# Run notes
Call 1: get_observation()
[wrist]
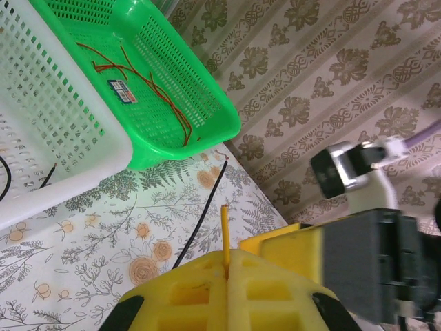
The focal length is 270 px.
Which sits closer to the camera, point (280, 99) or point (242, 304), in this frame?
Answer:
Point (242, 304)
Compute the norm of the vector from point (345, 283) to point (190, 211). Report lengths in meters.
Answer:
Approx. 0.323m
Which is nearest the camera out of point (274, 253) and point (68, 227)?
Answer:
Point (274, 253)
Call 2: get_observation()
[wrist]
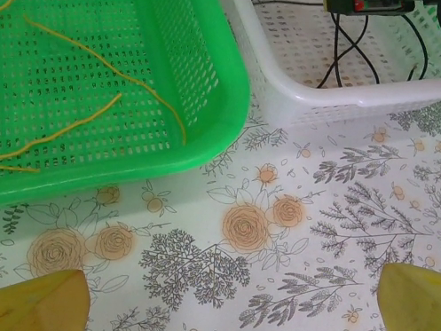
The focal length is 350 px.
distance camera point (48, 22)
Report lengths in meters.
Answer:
Approx. 0.341m
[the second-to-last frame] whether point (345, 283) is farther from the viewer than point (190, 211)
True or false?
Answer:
False
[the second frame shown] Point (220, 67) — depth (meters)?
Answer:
Approx. 0.243m
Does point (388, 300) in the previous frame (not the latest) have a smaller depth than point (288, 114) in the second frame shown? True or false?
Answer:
True
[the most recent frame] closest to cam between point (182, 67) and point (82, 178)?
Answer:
Point (82, 178)
